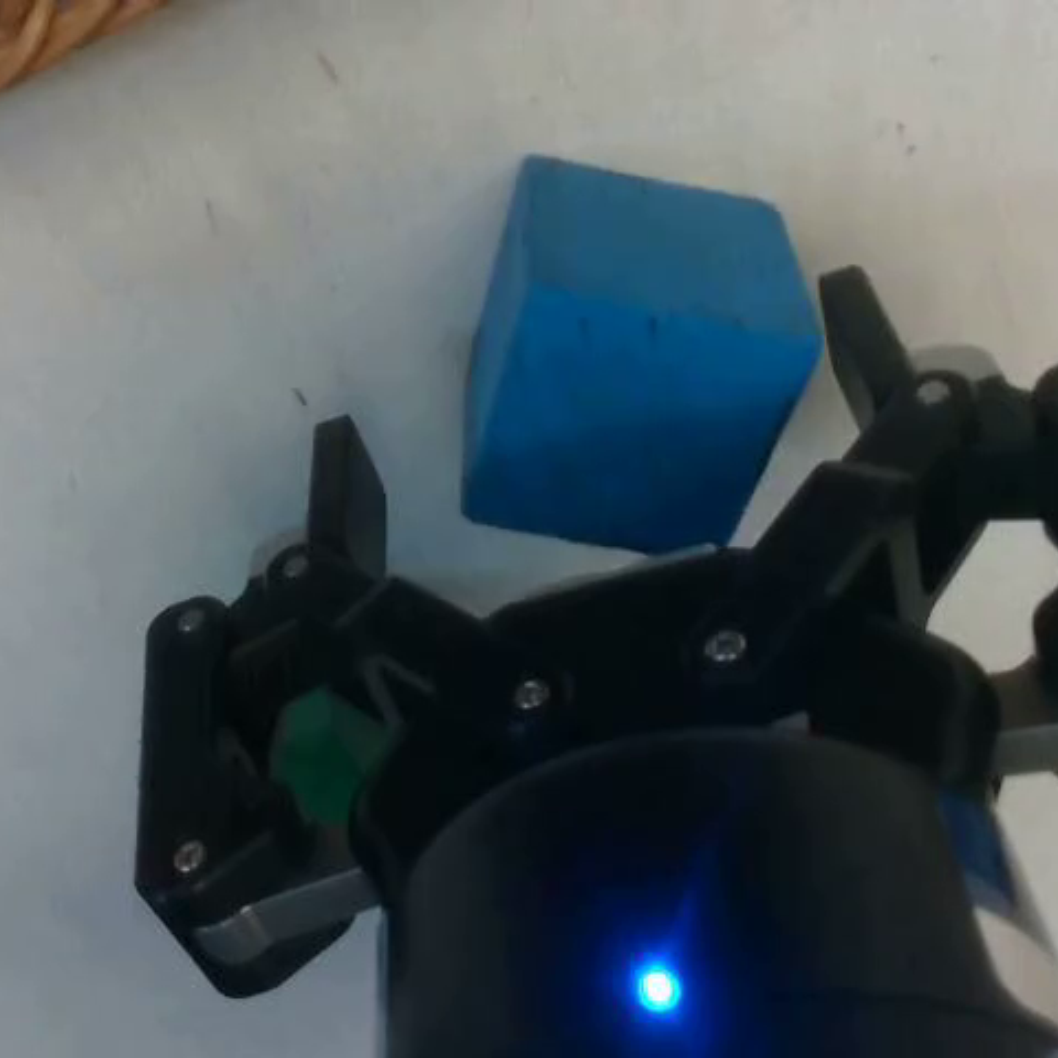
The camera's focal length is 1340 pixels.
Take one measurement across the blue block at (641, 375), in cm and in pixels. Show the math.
Actual span ≈ 6.7 cm
Edge pixels: (608, 545), (679, 186)
Span in pixels = √((679 - 608)² + (545 - 186)²) = 366 px
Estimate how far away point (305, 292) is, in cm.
26.7
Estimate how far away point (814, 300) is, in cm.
26.0
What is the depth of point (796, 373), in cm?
21.6
